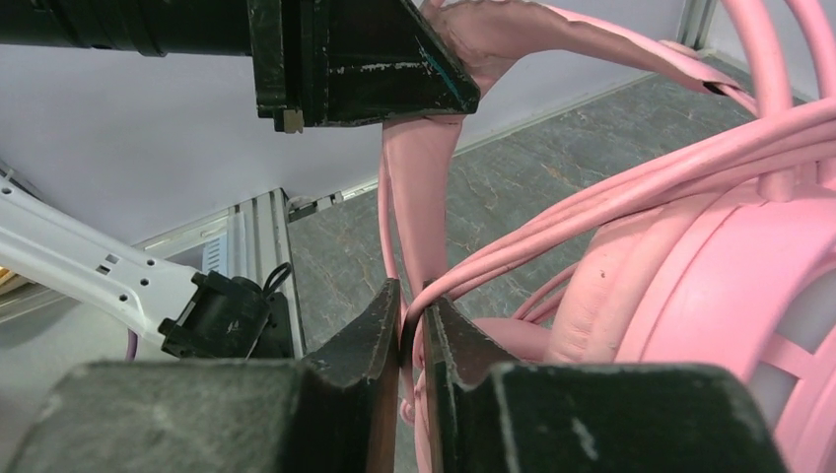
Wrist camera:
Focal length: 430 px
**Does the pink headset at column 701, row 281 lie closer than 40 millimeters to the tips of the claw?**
No.

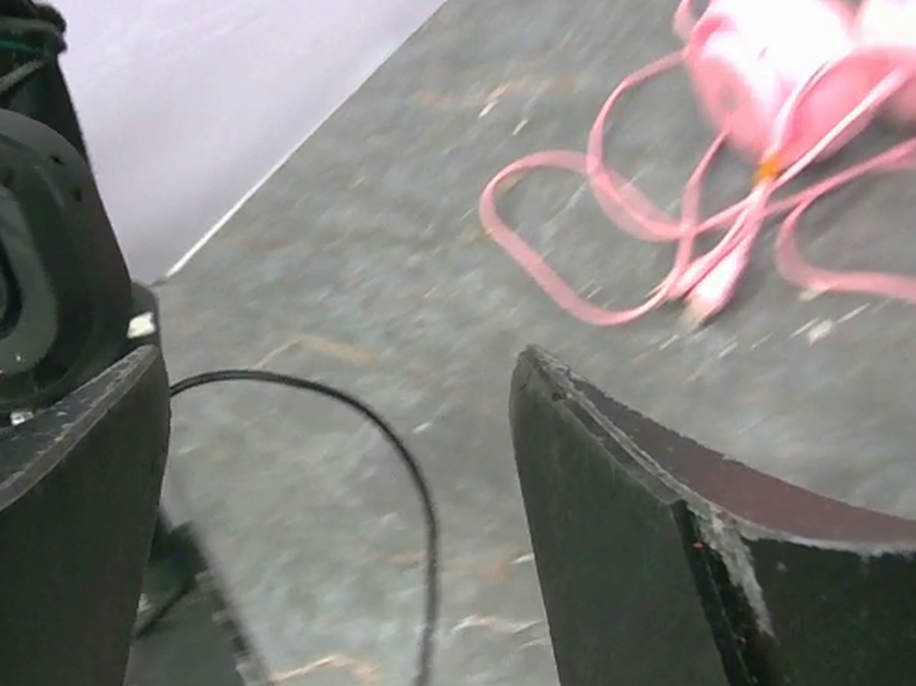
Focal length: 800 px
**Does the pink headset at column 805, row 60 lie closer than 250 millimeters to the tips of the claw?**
No.

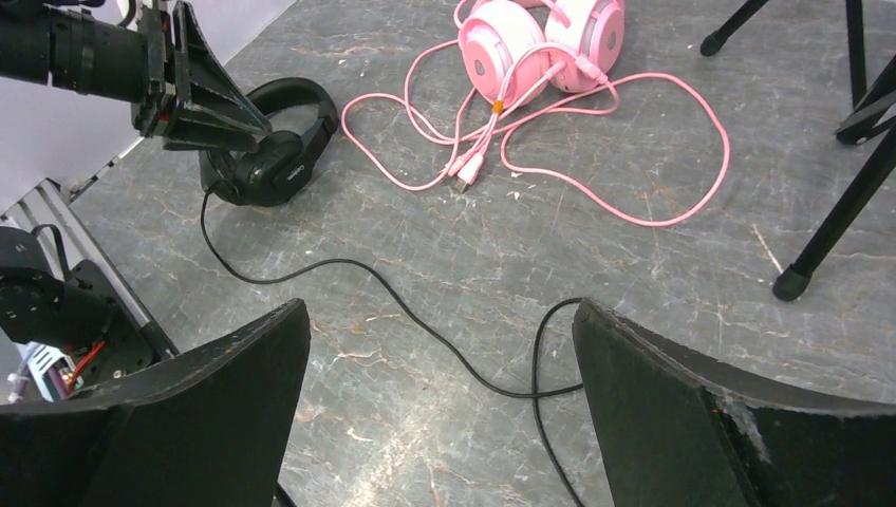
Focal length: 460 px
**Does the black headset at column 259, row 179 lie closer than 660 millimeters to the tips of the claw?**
Yes.

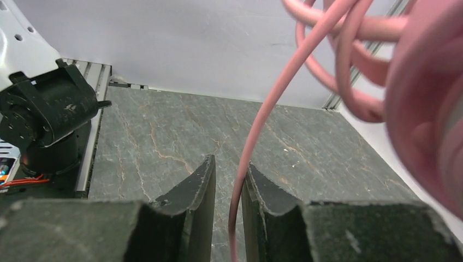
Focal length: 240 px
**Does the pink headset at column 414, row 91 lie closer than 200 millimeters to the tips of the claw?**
Yes.

